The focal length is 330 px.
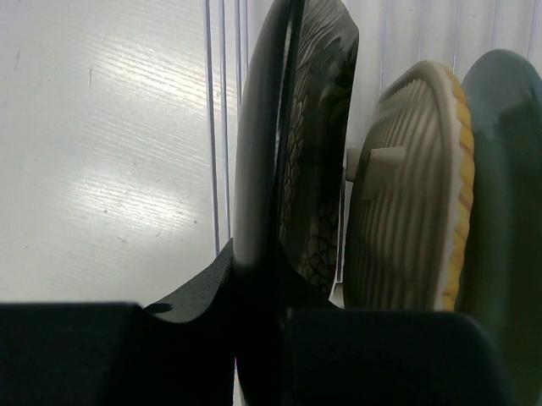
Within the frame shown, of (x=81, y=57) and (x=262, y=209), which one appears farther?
(x=81, y=57)

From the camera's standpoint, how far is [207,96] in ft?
0.968

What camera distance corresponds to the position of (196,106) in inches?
11.68

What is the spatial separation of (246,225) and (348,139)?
0.226m

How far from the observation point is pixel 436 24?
28.2 cm

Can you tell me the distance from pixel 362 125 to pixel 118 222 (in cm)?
24.7

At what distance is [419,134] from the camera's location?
0.126m

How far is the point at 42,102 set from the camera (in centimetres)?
29.8

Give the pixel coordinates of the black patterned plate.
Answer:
(315, 169)

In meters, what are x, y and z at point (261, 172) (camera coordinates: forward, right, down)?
(0.094, -0.002, -0.009)

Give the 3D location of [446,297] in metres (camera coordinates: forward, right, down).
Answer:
(0.106, 0.057, 0.030)

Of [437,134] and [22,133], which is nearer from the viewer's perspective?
[437,134]

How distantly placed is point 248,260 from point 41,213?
0.307 m

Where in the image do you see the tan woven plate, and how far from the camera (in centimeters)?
(406,194), 12.5 centimeters

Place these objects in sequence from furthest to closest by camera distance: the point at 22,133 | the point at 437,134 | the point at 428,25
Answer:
1. the point at 22,133
2. the point at 428,25
3. the point at 437,134

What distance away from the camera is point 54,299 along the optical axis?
1.106 ft

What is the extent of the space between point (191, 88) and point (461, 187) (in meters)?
0.250

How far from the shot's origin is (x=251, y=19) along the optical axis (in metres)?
0.282

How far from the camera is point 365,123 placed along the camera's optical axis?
299mm
